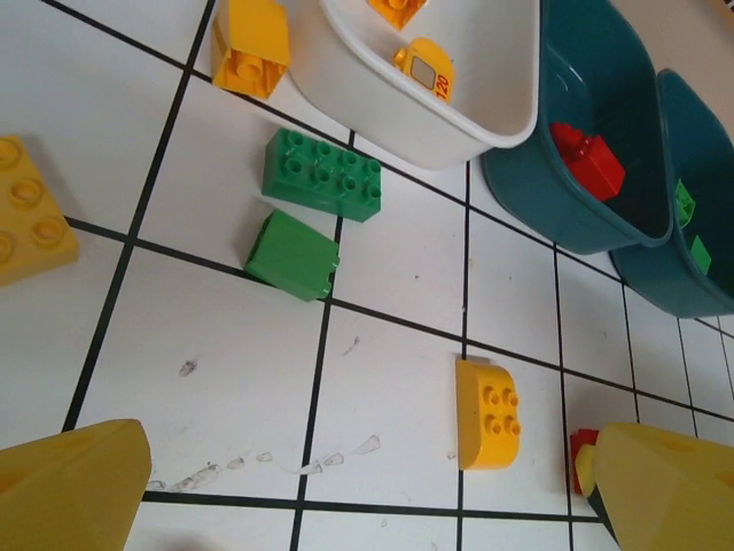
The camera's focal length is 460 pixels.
If a line-scan sensor read this frame column by column starting from the left edge, which would it capture first, the orange lego near (x=487, y=401) or the green lego near (x=310, y=172)? the green lego
If the orange lego near (x=487, y=401) must end up exactly halfway across the photo, which way does it travel, left or right? left
If the gripper needs to reach the red lego near (x=582, y=436), does it go left or right from the camera's viewpoint? right
Which of the red lego near (x=582, y=436) or the green lego near (x=310, y=172) has the larger y coordinate if y increases downward in the image? the red lego
In a mirrored copy of this image, which would be further left, the red lego near (x=582, y=436) or the green lego near (x=310, y=172)? the red lego
